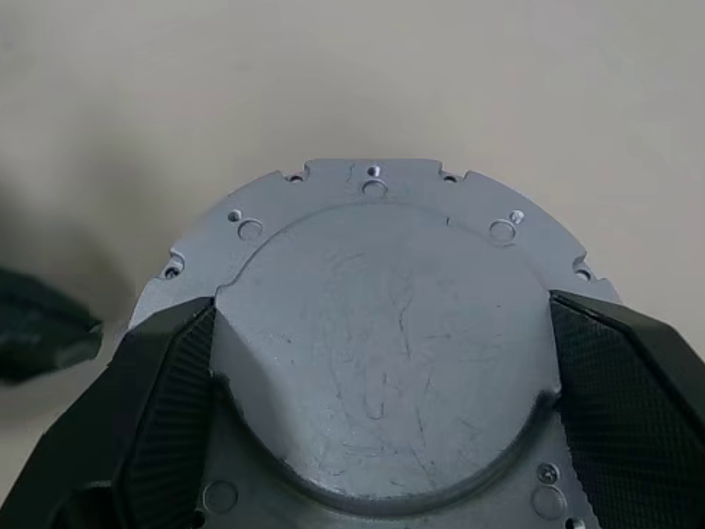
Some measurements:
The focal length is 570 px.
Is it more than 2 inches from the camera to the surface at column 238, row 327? yes
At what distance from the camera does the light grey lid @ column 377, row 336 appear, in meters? 0.093 meters
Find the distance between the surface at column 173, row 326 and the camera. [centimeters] 8.0 centimeters
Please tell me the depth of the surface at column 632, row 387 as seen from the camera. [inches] 2.9 inches
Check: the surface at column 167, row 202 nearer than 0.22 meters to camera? yes
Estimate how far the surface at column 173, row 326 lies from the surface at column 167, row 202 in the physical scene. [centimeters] 9.6 centimeters
